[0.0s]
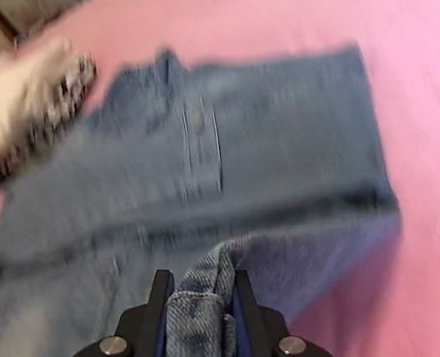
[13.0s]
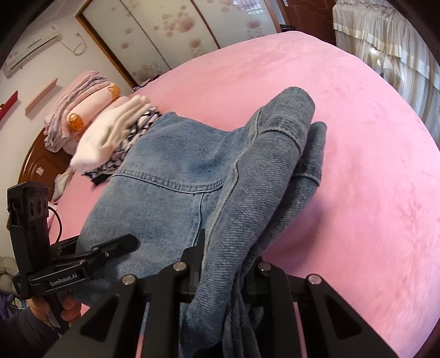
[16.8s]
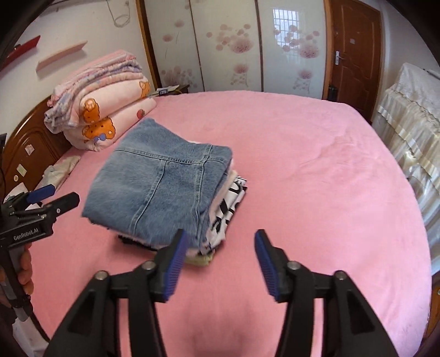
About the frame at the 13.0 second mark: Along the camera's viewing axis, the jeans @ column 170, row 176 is 20 cm out.
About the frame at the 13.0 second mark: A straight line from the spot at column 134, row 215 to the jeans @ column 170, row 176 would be 6 cm long.
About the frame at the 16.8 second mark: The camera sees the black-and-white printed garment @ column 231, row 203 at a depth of 38 cm.
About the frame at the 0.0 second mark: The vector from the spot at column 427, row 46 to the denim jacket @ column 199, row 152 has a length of 30 cm.
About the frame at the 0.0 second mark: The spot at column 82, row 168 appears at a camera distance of 48 cm.
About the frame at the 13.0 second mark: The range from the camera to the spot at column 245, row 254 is 8 cm.
